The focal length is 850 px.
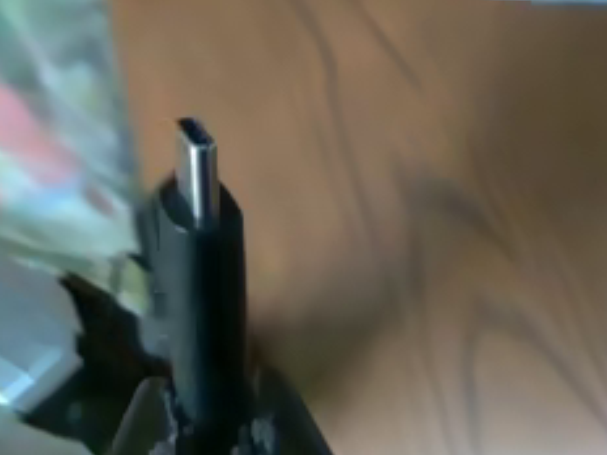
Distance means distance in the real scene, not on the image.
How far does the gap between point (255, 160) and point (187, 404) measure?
0.58 meters

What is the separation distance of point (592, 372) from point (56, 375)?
0.899ft

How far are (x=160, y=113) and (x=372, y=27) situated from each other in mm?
240

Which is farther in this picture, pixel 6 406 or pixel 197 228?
pixel 6 406

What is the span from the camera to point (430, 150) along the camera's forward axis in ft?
1.82

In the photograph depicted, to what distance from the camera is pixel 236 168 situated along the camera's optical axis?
676 mm

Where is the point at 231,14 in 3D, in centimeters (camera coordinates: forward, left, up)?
(74.1, 6.5, 19.0)

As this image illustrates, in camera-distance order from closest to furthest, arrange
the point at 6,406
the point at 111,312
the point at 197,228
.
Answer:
the point at 197,228, the point at 6,406, the point at 111,312

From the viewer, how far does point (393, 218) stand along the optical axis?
21.94 inches

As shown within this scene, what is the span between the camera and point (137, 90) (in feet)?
2.65

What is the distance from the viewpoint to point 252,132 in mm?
673

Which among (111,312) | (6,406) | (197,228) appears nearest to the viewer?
(197,228)

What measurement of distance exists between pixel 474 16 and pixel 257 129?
0.20 meters

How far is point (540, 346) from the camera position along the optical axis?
0.47m

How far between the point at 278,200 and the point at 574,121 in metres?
0.22

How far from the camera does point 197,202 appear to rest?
8.4cm

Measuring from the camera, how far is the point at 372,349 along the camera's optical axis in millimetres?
540

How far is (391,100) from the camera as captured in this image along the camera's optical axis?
1.930 feet

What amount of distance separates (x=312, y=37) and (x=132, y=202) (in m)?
0.67

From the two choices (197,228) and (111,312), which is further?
(111,312)

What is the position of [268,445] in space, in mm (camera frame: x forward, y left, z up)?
(80, 4, -20)

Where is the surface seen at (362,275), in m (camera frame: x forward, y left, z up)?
(0.560, -0.035, -0.029)
